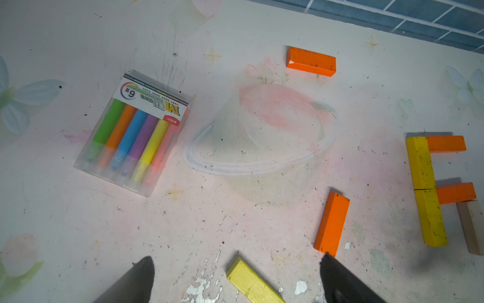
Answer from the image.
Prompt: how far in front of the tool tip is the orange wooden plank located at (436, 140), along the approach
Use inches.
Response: Approximately 9.3 inches.

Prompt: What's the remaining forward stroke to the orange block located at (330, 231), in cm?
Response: I'd say 12.3 centimeters.

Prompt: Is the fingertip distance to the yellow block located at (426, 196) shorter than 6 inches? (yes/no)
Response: no

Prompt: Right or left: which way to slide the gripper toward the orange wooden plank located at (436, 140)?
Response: The answer is right.

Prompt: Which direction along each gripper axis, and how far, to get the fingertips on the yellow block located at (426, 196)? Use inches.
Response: The TCP reaches the yellow block located at (426, 196) after a tool-frame translation of 12.9 inches to the right, 3.8 inches down and 6.9 inches forward.

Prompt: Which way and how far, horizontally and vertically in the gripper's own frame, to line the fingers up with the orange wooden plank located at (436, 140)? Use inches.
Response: Shift 14.6 inches to the right and 0.9 inches down.

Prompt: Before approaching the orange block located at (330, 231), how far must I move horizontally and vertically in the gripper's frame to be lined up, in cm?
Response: To center the orange block located at (330, 231) on the tool axis, the gripper moves 14.2 centimeters to the right and 12.1 centimeters down.

